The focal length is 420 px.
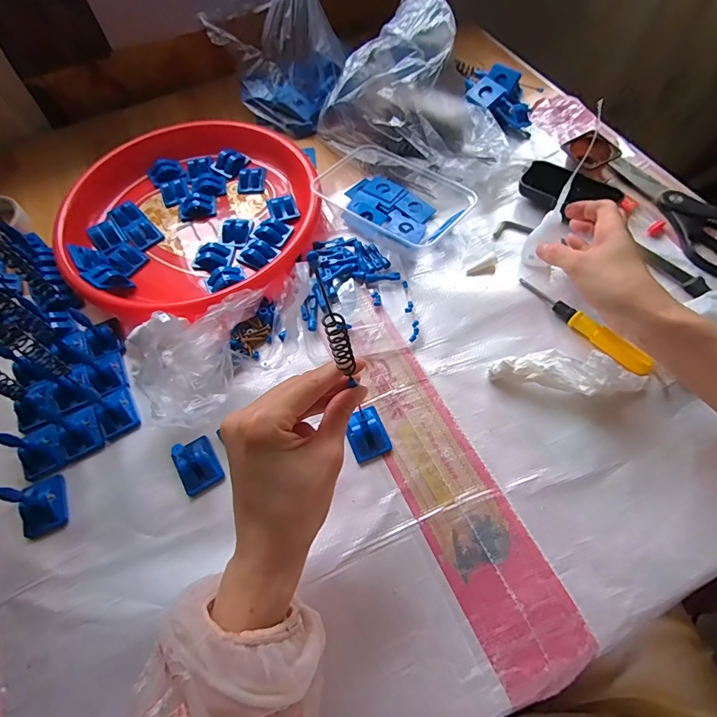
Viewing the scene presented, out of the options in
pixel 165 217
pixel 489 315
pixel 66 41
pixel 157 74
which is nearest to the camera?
pixel 489 315

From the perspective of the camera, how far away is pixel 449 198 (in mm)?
504

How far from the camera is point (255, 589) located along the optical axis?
0.765ft

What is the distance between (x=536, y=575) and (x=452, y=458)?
0.104 meters

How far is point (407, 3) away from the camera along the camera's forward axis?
487 mm

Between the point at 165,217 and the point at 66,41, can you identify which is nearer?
the point at 165,217

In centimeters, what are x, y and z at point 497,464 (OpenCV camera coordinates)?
(11.9, 9.1, 35.8)

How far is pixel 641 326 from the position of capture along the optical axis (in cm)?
32.7

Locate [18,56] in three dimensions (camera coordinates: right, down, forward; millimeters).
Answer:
(-467, -414, 574)

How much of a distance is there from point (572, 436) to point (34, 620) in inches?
17.84

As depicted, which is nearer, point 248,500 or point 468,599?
point 248,500

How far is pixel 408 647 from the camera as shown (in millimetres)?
298

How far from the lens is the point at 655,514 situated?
0.335 metres

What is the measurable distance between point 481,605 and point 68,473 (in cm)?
36.5

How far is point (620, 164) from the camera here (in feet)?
1.689

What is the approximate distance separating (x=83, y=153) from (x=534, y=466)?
73.1cm

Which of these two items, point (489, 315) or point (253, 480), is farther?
point (489, 315)

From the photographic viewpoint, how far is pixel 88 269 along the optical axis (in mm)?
457

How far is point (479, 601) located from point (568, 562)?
7.5cm

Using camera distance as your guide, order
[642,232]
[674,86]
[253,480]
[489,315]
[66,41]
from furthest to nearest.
[674,86], [66,41], [642,232], [489,315], [253,480]

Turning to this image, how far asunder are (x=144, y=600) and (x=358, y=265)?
0.357 meters

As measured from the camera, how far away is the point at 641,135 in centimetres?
120.8

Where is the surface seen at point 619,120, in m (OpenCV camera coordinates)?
(0.709, -0.647, 1.136)
